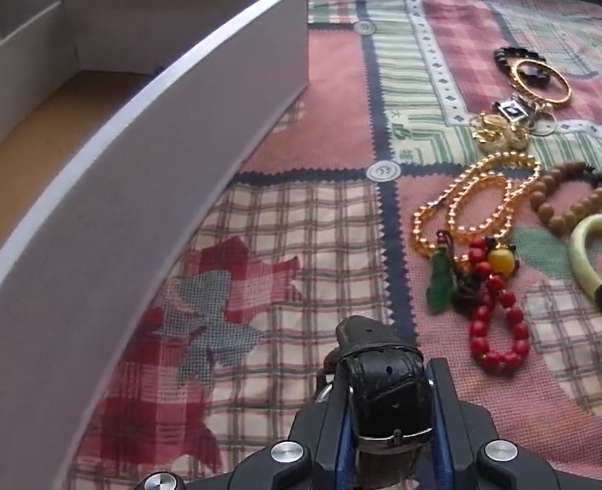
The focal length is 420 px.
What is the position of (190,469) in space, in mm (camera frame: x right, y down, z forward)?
(-56, 102, 171)

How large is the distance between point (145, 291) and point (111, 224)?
0.06 m

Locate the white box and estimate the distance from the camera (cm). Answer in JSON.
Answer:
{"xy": [73, 235], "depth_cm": 16.4}

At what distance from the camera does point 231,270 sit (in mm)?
244

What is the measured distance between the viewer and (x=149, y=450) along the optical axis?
0.601 feet

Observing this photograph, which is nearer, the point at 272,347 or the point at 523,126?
the point at 272,347

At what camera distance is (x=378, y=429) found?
0.314 feet

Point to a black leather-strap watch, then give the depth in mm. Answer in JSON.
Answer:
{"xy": [383, 388], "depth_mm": 97}

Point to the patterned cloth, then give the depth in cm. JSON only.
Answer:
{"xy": [271, 255], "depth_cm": 24.8}

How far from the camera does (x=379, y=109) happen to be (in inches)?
12.90

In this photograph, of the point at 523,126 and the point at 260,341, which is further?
the point at 523,126

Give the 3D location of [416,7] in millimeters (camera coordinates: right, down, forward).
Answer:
(130, -300, 454)

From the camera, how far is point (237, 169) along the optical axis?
29.2 cm

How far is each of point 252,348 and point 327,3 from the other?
0.44m

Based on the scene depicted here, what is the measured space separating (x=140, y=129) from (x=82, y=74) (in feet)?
1.11

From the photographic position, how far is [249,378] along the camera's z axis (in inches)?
7.93

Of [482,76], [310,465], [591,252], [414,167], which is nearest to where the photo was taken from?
[310,465]

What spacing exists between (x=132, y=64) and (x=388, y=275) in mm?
358

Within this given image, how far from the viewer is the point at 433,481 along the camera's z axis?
161mm

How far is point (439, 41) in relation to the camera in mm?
406
